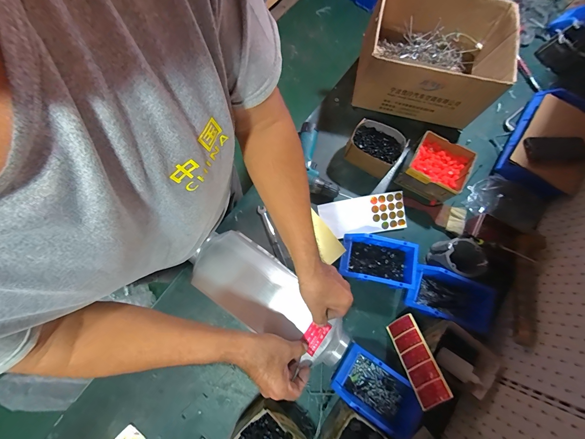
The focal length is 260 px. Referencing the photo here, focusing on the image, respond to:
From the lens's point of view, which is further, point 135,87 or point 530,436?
point 530,436

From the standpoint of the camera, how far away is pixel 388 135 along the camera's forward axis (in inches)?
29.46

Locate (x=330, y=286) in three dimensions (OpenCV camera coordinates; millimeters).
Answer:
(61, 109, 425)

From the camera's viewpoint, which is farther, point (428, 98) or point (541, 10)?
point (541, 10)

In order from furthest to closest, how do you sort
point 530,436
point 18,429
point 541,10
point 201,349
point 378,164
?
point 18,429
point 541,10
point 378,164
point 530,436
point 201,349

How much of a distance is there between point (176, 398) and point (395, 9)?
1236 millimetres

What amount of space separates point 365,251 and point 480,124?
0.610 metres

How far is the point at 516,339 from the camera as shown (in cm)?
56.0

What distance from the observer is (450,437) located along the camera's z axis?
59.9 cm

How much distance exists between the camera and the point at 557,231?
2.268 feet

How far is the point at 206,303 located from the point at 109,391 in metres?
0.283

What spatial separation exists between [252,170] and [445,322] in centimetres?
57.2

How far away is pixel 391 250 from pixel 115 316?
0.622 meters

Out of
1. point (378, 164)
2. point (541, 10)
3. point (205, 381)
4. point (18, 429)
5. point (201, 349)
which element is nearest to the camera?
point (201, 349)

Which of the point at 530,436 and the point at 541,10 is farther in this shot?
the point at 541,10

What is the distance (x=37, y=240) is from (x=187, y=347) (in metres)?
0.248

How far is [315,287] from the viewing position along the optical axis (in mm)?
416

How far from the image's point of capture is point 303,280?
422 millimetres

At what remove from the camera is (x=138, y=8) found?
14.6 centimetres

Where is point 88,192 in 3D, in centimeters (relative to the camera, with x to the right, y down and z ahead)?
(-13.7, -1.8, 17.6)

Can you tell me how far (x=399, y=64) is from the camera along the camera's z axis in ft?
2.186

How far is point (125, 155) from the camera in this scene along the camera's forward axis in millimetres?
183

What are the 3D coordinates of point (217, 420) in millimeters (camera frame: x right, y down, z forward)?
(-177, 472, 617)
